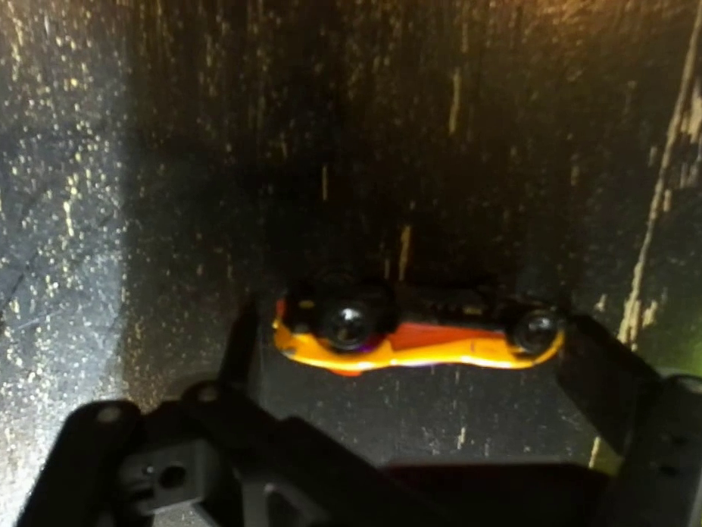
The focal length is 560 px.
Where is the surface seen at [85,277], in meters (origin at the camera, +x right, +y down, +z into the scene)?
(-0.072, 0.004, 0.146)

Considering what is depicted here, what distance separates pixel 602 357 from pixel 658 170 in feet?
0.182

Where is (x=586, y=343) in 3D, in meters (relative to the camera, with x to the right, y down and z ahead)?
(0.061, 0.021, 0.150)

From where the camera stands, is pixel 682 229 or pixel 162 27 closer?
pixel 162 27

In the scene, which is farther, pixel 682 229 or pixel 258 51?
pixel 682 229

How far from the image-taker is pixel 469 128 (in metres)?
0.147

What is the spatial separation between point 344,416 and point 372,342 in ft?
0.159

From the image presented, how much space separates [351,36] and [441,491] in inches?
4.07

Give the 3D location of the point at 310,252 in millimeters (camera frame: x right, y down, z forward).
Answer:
(-11, -3, 153)

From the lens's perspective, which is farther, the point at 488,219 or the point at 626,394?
the point at 488,219

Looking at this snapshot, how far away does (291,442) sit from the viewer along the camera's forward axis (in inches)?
3.62

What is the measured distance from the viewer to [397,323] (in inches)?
5.36

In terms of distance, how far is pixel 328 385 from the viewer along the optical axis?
168 millimetres

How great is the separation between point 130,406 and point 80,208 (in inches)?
2.34

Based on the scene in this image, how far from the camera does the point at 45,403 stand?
6.15 inches

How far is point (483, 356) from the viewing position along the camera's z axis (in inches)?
5.60

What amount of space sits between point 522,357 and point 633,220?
5.5 cm

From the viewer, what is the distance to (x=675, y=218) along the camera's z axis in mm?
164

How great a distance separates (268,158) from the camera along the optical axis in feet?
0.468

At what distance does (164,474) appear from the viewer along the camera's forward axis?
110 millimetres

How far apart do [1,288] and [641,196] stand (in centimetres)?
17.7
